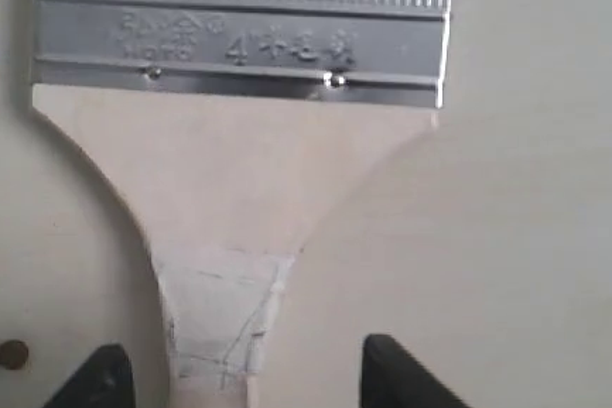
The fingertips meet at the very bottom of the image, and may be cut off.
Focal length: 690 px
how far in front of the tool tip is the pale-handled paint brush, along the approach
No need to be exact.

0.05 m

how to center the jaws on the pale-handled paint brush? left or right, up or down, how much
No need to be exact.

0.00 m left and 0.02 m up

